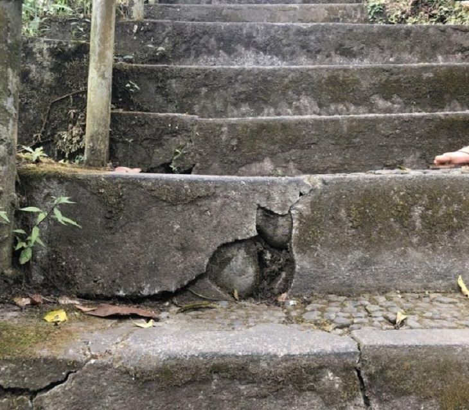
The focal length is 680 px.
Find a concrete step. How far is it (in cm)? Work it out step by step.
Pixel: (259, 13)
Edge pixels: (145, 13), (367, 13)
Size in pixels = 367 - 145 = 222 px
Actual size ≈ 135.0 cm
Distance from the camera = focal length × actual size / size in pixels = 680 × 135.0 / 222 = 413.5 cm
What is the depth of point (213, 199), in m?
2.253
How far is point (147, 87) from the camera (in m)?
2.972
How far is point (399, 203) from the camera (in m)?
2.266
